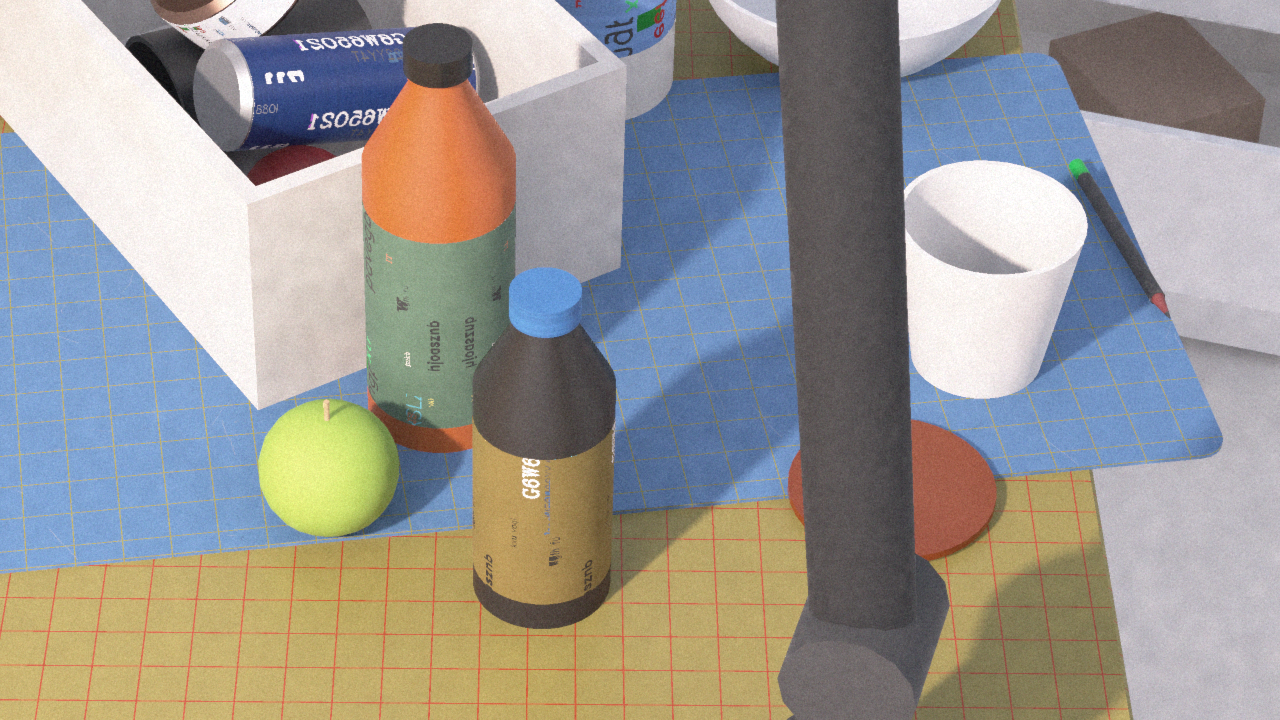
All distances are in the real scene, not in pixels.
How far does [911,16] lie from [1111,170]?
3.068 feet

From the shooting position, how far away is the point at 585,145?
5.583 ft

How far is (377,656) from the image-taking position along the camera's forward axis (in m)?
1.561

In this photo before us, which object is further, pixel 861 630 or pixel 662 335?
pixel 662 335

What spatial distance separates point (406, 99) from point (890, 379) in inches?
12.80

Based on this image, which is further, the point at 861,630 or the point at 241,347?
the point at 241,347

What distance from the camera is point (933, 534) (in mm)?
1620

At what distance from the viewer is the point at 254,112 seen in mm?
1698

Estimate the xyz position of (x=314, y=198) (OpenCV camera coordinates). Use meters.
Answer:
(-0.145, -0.072, 1.621)

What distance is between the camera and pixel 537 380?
1.498 m

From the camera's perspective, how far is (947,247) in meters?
1.717

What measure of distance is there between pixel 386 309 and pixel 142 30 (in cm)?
35.2

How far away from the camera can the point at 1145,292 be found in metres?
1.756

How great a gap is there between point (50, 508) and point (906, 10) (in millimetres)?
566

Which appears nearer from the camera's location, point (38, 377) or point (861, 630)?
point (861, 630)

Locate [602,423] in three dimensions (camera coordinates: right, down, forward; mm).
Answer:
(-16, 26, 1517)

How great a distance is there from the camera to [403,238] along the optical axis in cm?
158.1
